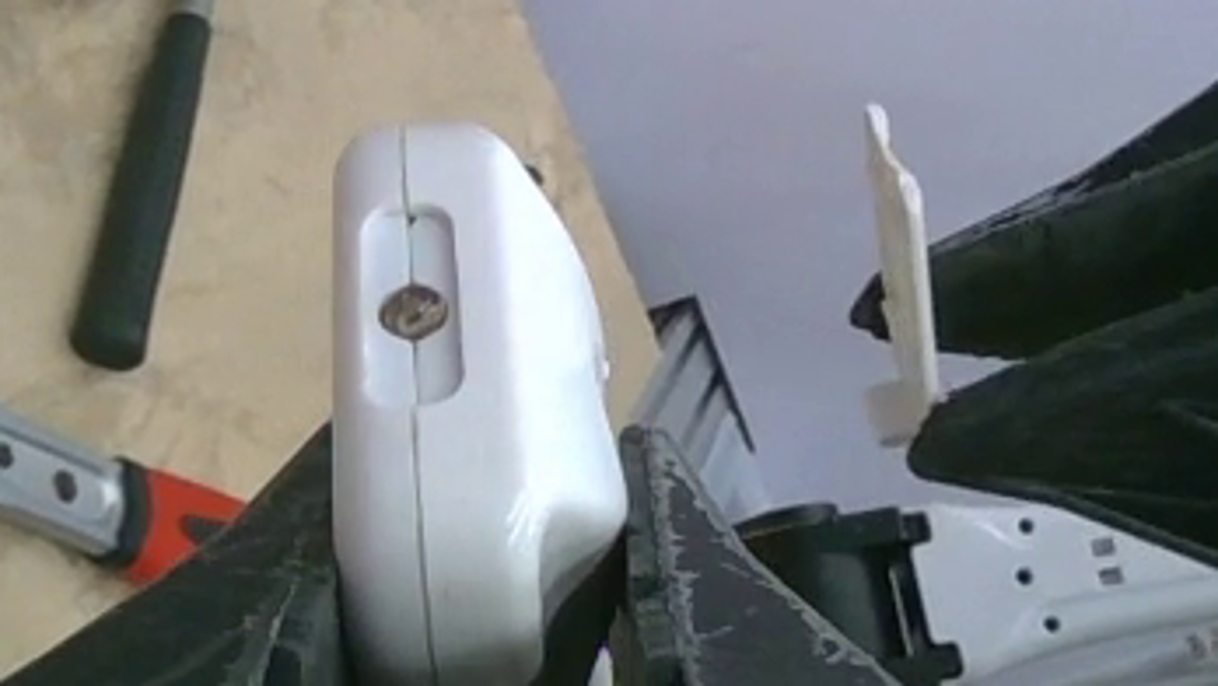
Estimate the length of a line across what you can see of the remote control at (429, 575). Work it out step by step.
True size ≈ 1.8 cm
Endpoints: (341, 575), (593, 575)
Apparent size = 593 - 341 = 252 px
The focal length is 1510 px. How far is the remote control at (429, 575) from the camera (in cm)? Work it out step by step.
Distance from the camera = focal length · true size / apparent size = 1510 · 1.8 / 252 = 10.8 cm
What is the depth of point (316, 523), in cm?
11.6
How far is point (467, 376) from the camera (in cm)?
10.8
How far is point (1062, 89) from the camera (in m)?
0.77
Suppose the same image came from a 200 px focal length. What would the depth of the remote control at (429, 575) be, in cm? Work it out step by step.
Distance from the camera = focal length · true size / apparent size = 200 · 1.8 / 252 = 1.4 cm
